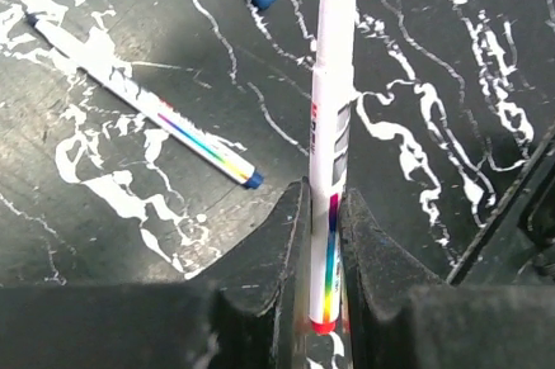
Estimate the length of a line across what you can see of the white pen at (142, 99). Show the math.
Actual size ≈ 13.3 cm
Edges: (26, 17), (260, 183)
Apparent size = √((260 - 26)² + (183 - 17)²) = 287 px
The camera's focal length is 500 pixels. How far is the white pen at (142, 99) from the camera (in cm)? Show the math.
Depth = focal length · actual size / apparent size = 500 · 13.3 / 287 = 23.2 cm
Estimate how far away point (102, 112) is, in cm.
23.5
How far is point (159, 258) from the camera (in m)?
0.24
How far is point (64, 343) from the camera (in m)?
0.03
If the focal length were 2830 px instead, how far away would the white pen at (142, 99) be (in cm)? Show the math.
Depth = focal length · actual size / apparent size = 2830 · 13.3 / 287 = 131.1 cm
